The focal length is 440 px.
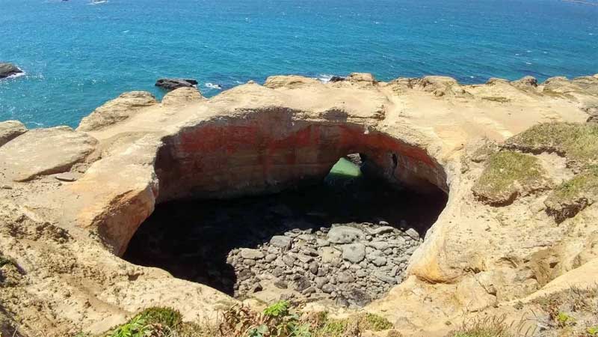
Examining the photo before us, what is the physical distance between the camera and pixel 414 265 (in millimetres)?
17891

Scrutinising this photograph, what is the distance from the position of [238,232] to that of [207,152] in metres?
5.16

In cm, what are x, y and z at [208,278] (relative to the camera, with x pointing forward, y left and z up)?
(2200, 450, -547)

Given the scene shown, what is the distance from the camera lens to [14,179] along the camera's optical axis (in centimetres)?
1827

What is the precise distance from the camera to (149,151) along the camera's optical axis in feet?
69.5

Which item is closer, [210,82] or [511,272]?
[511,272]

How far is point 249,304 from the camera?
41.3 ft

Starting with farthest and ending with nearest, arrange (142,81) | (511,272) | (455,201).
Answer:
(142,81)
(455,201)
(511,272)

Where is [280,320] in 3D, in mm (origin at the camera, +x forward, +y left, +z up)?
(9156, 381, -3145)

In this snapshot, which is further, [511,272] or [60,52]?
[60,52]

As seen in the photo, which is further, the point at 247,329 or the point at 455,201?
the point at 455,201

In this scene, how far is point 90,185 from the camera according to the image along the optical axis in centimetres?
1805

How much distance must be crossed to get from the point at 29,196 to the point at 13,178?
1.98 metres

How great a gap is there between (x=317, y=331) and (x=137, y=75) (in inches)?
2172

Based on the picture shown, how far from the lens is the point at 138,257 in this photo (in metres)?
22.4

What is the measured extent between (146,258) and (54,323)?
1092 cm

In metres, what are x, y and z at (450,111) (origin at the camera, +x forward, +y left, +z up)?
(27.02, -9.28, 3.46)

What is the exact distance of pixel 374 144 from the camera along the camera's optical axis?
28.4 m

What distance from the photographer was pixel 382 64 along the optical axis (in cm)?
6744

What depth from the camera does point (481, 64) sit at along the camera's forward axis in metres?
71.4

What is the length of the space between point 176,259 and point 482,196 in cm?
1521

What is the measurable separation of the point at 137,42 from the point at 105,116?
54.5m

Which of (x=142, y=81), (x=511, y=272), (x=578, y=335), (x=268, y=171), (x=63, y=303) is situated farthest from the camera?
(x=142, y=81)
